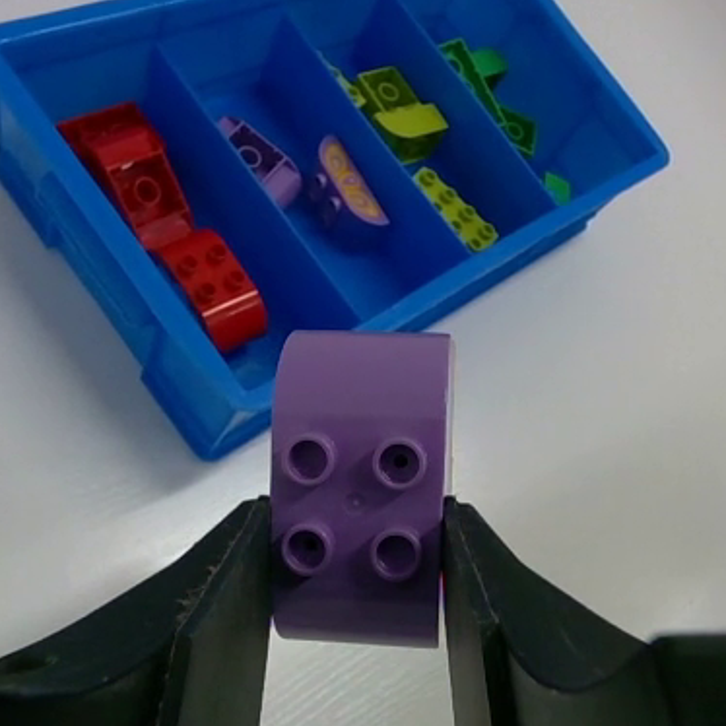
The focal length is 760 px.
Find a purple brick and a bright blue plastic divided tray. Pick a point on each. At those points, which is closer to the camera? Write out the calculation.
Purple brick: pixel (360, 408), depth ~ 13.8 cm
Bright blue plastic divided tray: pixel (239, 45), depth ~ 41.4 cm
Depths: 13.8 < 41.4
Answer: purple brick
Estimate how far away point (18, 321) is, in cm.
35.8
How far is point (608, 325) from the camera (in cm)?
52.2
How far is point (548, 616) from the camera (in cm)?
8.7
